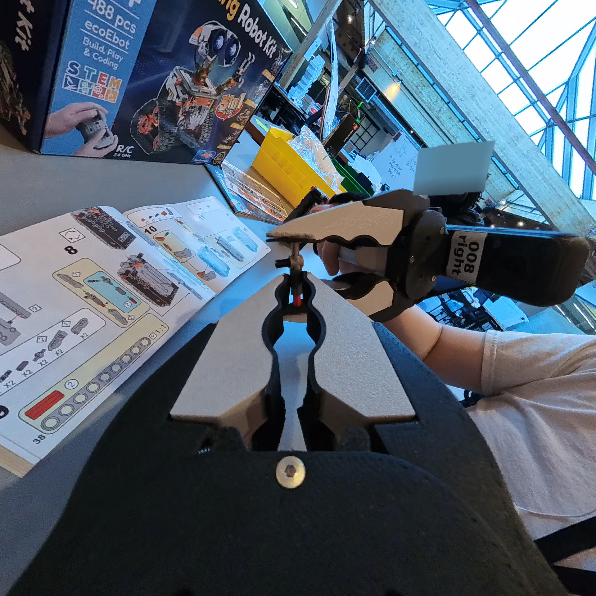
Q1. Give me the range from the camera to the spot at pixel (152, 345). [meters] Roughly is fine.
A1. 0.19 m.

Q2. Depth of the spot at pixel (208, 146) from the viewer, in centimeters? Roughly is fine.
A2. The spot at pixel (208, 146) sits about 42 cm away.

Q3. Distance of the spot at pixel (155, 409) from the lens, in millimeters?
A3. 66 mm.

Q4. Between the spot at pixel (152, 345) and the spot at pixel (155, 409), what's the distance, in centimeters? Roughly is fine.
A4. Somewhere around 14 cm.

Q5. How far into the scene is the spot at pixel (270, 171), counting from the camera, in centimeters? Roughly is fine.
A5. Roughly 64 cm from the viewpoint.

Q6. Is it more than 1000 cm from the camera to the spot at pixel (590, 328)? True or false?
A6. False.

